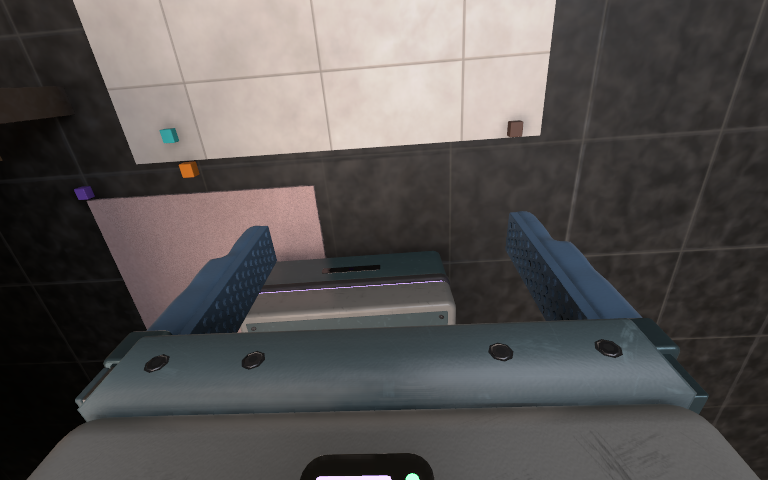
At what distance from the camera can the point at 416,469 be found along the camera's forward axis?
49mm

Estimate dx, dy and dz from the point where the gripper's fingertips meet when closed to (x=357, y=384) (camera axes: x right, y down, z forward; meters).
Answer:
(-0.007, 0.028, -0.100)

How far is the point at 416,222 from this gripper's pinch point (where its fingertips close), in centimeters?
72.2

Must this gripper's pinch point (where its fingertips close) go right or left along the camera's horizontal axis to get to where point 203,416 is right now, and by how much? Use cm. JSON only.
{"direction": "left", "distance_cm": 3.4}

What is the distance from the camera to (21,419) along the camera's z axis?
125.7 centimetres

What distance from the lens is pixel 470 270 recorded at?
937 millimetres

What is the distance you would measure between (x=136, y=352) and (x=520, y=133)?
2.641ft

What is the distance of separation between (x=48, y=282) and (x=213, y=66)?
2.691ft

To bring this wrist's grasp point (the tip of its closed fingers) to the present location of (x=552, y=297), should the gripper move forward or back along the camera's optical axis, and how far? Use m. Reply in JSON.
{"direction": "back", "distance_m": 0.049}

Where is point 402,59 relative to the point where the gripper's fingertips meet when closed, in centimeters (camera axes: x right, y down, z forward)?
(3.7, -37.4, 55.2)

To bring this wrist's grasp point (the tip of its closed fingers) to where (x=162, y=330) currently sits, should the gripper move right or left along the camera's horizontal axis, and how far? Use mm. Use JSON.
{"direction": "left", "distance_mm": 63}

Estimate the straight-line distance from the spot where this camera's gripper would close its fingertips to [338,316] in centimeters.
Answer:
55.2

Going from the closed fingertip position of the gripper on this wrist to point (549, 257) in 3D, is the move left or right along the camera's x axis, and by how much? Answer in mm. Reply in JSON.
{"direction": "right", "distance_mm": 56}

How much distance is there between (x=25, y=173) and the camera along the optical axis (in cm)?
85.1

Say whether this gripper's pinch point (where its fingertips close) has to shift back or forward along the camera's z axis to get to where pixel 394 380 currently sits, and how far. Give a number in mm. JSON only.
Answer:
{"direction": "back", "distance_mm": 100}

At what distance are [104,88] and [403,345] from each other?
99.5 centimetres

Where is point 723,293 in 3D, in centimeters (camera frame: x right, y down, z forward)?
(93.5, 14.7, 94.8)

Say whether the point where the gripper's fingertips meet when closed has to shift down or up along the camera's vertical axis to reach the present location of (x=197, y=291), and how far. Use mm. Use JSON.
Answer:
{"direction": "down", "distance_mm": 19}

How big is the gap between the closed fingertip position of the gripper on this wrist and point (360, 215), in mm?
717

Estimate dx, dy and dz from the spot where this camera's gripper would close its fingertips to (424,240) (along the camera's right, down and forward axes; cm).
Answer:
(10.4, 0.3, 73.8)
